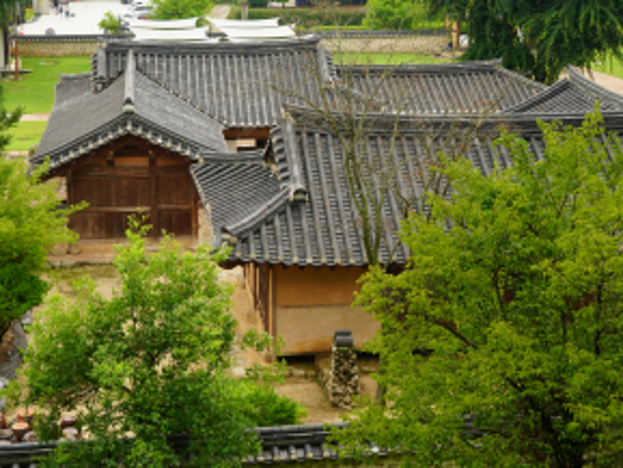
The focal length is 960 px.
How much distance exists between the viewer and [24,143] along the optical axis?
113ft

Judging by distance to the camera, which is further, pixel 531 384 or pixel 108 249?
pixel 108 249

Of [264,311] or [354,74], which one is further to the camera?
[354,74]

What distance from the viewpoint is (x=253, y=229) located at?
52.8 ft

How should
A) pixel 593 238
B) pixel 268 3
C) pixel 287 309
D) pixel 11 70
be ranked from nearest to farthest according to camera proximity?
pixel 593 238, pixel 287 309, pixel 11 70, pixel 268 3

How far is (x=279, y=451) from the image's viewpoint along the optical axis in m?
12.5

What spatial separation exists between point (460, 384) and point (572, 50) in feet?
98.5

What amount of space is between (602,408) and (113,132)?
16.7 m

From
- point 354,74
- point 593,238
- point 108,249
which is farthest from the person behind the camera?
point 354,74

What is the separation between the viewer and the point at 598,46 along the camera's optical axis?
119 ft

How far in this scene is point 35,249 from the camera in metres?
17.3

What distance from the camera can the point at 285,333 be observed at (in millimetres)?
16804

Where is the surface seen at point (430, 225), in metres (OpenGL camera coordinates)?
(1.14, 0.09, -9.31)

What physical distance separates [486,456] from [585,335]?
1416 mm

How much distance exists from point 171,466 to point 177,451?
12.7 inches

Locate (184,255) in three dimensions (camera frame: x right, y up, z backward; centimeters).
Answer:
(-149, -25, -1137)

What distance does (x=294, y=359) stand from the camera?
1717 centimetres

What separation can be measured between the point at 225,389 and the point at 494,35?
3029 centimetres

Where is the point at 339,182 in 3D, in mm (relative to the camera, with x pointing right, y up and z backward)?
(498, 928, -17153)

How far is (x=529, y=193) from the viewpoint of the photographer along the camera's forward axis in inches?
354

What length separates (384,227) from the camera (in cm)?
1613

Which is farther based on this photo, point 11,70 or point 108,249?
point 11,70

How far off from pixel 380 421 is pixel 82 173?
16.1 m
